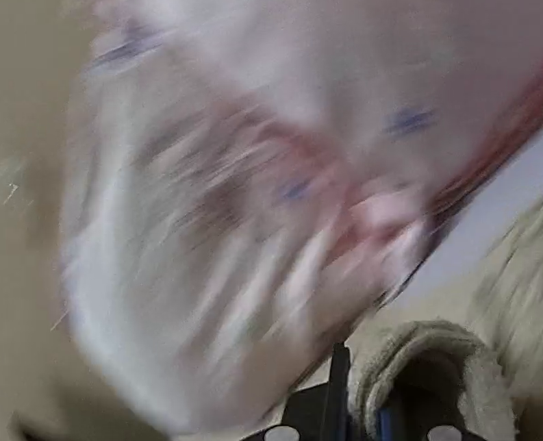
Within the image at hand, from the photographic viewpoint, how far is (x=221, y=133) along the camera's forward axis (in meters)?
0.345

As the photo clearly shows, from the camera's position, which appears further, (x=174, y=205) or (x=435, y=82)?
(x=174, y=205)

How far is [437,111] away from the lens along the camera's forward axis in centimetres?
23.4

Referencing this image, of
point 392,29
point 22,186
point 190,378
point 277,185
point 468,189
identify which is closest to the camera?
point 392,29

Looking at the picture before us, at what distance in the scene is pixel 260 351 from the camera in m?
0.395

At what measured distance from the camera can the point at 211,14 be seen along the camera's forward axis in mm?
260

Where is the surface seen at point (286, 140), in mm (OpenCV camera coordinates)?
(11, -65, 343)

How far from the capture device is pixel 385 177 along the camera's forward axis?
0.931 feet

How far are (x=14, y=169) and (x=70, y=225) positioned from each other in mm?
221

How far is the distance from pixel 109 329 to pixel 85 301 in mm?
51

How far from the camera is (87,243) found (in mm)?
441

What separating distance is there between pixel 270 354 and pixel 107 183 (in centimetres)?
22.8

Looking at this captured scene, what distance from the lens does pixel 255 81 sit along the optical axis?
283mm

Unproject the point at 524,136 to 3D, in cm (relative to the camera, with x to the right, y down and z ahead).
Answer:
(16.1, -5.8, 23.4)

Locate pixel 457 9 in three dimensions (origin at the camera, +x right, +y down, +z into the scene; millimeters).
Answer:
(91, -114, 186)

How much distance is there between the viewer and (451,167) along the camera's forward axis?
263mm

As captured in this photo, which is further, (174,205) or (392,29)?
(174,205)

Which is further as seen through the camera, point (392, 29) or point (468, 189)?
point (468, 189)

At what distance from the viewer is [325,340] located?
0.375m

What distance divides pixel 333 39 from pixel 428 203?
136mm

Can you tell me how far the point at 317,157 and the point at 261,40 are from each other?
0.385 ft

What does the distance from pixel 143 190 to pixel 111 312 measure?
0.186 meters

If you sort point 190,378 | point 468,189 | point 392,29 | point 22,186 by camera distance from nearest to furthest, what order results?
point 392,29, point 468,189, point 190,378, point 22,186
